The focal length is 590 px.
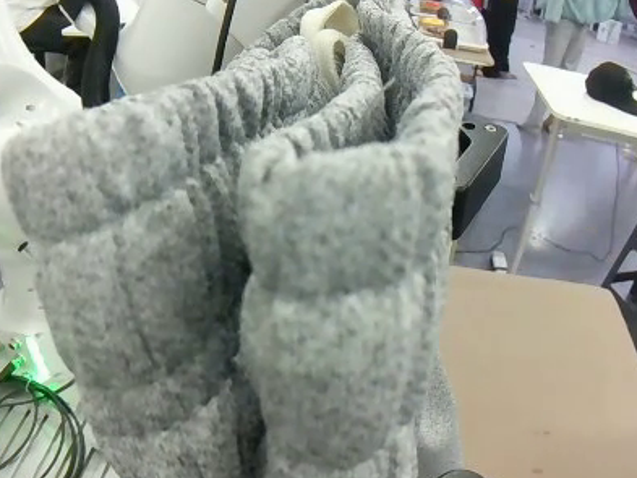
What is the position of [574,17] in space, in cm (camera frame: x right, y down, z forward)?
(166.1, -144.0, 336.9)

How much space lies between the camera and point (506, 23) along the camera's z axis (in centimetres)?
479.0

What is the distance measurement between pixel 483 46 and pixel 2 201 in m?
1.995

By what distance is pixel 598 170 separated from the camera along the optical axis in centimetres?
357.6

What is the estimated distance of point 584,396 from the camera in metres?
0.666

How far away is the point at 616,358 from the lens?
0.726 meters

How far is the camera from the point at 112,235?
6.3 cm

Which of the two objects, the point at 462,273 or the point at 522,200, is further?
the point at 522,200

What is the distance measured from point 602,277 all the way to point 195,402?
277.6cm

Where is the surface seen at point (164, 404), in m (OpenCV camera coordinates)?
(-0.020, 0.021, 0.072)

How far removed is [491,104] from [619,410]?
13.266ft

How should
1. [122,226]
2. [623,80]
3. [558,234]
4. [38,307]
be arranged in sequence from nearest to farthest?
1. [122,226]
2. [38,307]
3. [623,80]
4. [558,234]

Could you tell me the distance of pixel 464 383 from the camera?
2.223 ft

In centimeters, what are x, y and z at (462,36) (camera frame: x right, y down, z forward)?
(57.4, -80.5, 219.1)

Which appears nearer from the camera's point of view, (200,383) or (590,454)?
(200,383)

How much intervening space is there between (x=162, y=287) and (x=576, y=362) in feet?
2.503

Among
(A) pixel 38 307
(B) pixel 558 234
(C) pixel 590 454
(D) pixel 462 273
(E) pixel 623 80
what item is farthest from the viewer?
(B) pixel 558 234

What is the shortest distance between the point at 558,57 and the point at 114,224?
13.299 feet

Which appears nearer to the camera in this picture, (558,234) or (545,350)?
(545,350)

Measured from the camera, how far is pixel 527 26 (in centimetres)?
562.4

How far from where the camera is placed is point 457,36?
2.186m

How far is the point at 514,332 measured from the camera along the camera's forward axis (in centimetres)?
76.4

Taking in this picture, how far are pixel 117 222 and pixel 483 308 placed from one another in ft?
2.605
